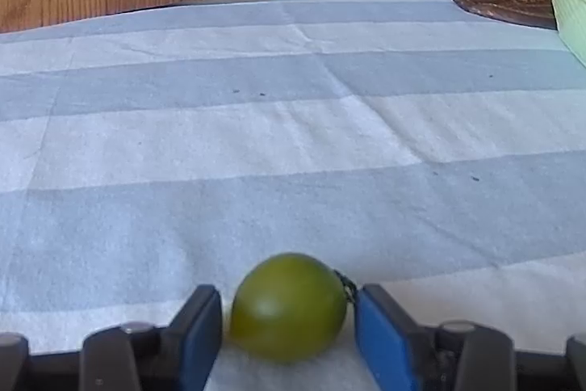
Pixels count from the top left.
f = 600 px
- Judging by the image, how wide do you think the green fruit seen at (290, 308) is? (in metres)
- roughly 0.030 m
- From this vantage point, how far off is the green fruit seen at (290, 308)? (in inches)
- roughly 5.8 in
